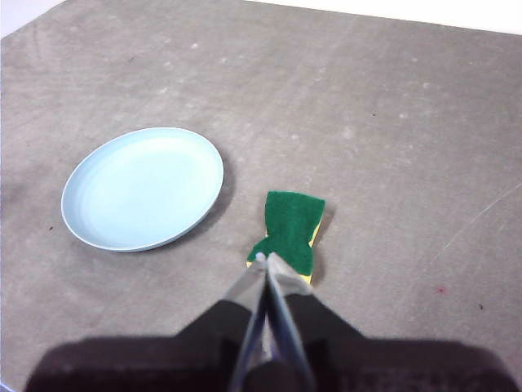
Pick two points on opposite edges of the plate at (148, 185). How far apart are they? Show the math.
Real span ≈ 19.9 cm
Edges: (65, 221), (220, 158)
Span in the image = √((220 - 65)² + (221 - 158)²) = 167 px
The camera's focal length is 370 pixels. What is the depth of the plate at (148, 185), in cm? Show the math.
Depth = focal length × real span / span in the image = 370 × 19.9 / 167 = 44.1 cm
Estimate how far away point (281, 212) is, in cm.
40.5
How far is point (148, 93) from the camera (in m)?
0.626
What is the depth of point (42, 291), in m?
0.407
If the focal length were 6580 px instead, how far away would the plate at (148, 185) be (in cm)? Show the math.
Depth = focal length × real span / span in the image = 6580 × 19.9 / 167 = 784.1 cm
